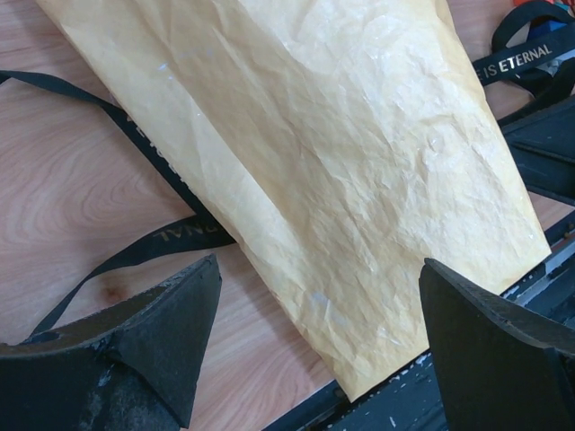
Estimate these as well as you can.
To get to the black strap at (196, 233), does the paper at (306, 105) need to travel up or down in the frame? Answer: down
quick one: does the black strap at (196, 233) move right or left to get to the paper at (306, 105)? Answer: right
Picture the gripper moving 0.13m forward the way it points: would its fingertips end up short of the paper at (306, 105)? Write 1 for yes and 0 for no. Answer: 0
